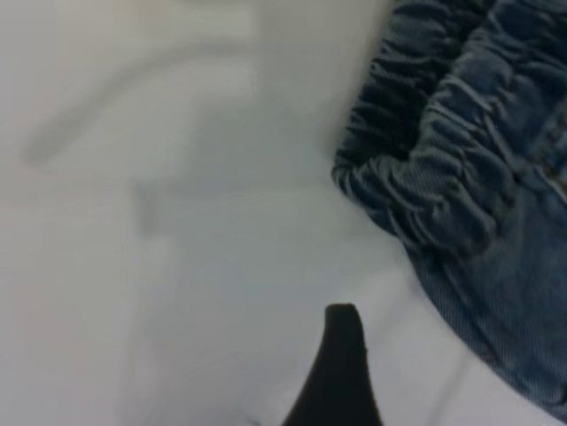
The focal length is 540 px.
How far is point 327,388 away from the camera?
9.4 centimetres

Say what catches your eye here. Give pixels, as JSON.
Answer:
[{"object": "waistband", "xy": [442, 151]}]
